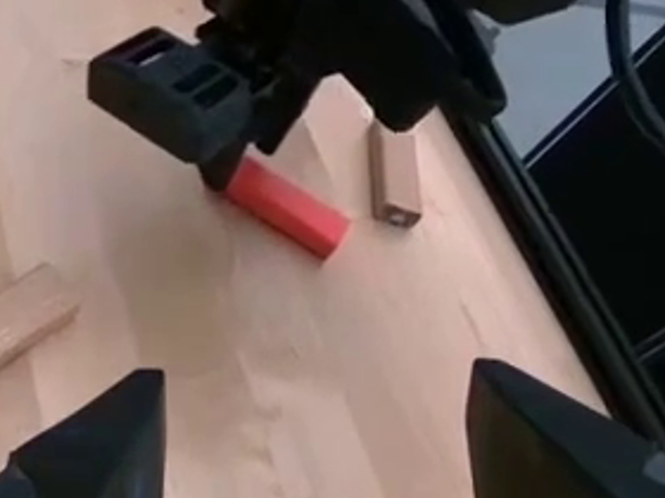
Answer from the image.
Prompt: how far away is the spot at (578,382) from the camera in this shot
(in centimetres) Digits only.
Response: 44.2

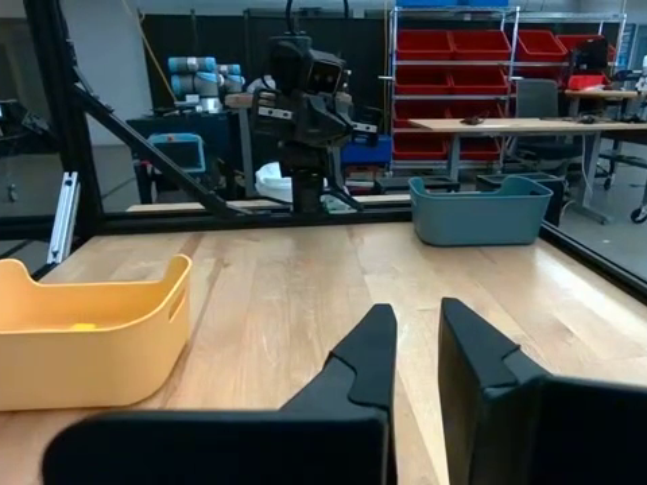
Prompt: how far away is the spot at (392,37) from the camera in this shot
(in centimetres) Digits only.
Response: 370.1

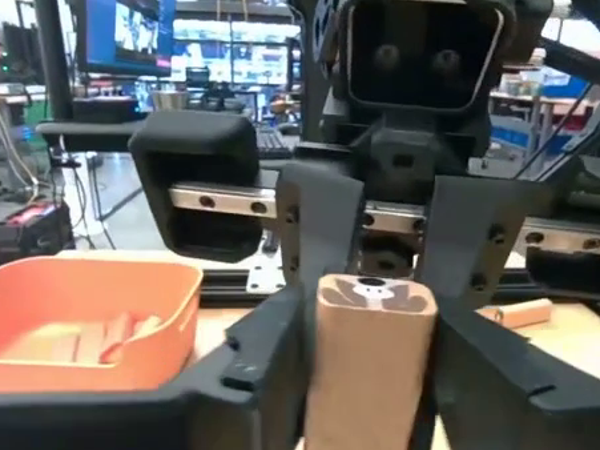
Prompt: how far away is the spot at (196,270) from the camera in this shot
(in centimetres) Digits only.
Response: 44.6

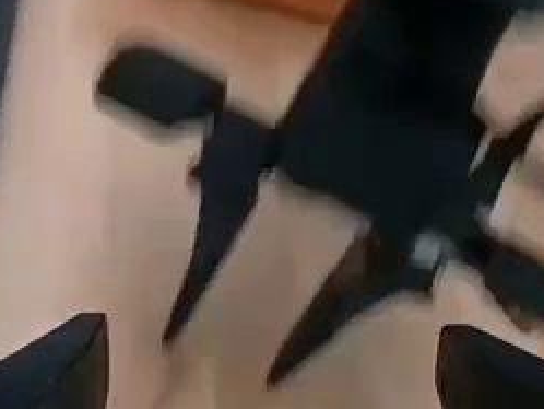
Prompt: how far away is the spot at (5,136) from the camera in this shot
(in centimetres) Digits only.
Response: 35.5

